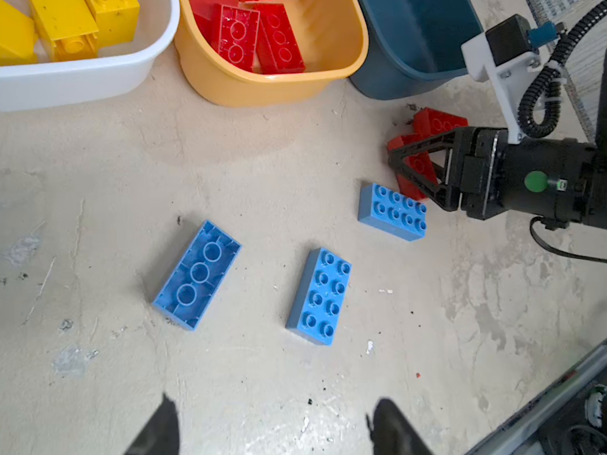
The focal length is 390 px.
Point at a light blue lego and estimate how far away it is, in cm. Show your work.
Position in the image: (318, 303)
Edges: (298, 288), (342, 302)
Span in pixels = √((342 − 298)² + (302 − 288)²) = 46 px
Real span ≈ 3.5 cm
Distance = focal length × real span / span in pixels = 390 × 3.5 / 46 = 29.7 cm
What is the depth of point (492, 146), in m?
0.30
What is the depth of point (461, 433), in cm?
34.1
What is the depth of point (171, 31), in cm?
25.1
